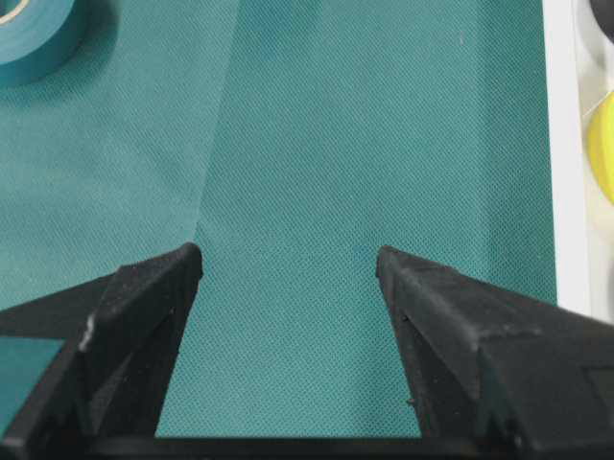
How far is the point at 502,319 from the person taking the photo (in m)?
0.10

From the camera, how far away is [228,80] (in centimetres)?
26.4

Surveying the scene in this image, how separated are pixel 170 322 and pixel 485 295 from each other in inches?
2.54

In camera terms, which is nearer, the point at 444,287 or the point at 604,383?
the point at 604,383

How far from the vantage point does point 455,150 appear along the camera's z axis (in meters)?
0.26

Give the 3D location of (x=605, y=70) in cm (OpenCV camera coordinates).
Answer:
(12.9, -7.2, 26.5)

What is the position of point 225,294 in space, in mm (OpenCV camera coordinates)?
(-30, 22, 242)

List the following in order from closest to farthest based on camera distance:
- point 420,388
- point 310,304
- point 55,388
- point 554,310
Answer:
point 55,388
point 554,310
point 420,388
point 310,304

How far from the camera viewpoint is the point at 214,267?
244mm

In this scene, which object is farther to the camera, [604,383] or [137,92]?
[137,92]

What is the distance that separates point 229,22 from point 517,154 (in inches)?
5.31

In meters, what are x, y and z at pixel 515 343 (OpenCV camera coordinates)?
(0.030, 0.015, 0.088)

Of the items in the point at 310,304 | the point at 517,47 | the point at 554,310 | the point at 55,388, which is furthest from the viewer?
the point at 517,47

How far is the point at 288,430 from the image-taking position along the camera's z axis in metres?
0.23

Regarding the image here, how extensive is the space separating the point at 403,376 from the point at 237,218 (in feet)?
0.29

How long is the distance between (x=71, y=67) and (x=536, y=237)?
0.20 m

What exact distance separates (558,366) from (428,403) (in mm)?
44

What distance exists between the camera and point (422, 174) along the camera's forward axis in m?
0.26

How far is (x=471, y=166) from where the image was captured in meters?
0.26

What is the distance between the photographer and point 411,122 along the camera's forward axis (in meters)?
0.26

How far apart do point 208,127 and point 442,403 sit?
0.17 m

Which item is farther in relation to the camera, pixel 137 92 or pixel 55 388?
pixel 137 92

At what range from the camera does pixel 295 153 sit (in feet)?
0.84
